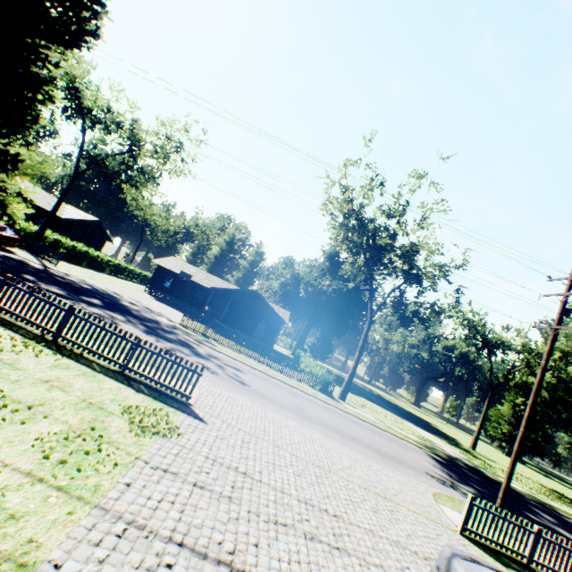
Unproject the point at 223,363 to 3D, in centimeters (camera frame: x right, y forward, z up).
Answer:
(-406, 1869, -505)

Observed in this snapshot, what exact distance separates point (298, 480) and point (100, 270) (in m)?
44.2

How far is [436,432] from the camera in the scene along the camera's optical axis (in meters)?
39.6

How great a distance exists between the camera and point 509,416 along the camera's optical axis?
59344 millimetres

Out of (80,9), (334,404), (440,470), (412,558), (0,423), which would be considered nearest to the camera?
(0,423)

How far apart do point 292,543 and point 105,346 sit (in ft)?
26.5

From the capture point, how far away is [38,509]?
389 cm

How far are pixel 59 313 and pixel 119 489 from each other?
7379mm

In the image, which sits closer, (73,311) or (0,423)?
(0,423)

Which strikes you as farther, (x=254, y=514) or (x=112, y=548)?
(x=254, y=514)

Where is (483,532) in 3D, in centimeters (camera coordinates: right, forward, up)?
(726, 1049, -903)

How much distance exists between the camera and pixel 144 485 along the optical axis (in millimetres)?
5191

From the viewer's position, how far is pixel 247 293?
122 feet

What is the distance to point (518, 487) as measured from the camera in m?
24.7

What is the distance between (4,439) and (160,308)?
90.8ft

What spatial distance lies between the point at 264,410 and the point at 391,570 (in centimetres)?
737

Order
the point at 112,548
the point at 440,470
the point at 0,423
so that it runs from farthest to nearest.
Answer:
1. the point at 440,470
2. the point at 0,423
3. the point at 112,548

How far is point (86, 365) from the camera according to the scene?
29.1ft

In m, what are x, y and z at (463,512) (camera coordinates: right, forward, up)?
(6.03, 9.73, -7.71)

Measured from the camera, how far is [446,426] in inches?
2379

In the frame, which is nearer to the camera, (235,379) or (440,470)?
(235,379)

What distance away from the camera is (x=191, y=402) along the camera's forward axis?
970cm

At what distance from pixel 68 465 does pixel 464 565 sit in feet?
23.7
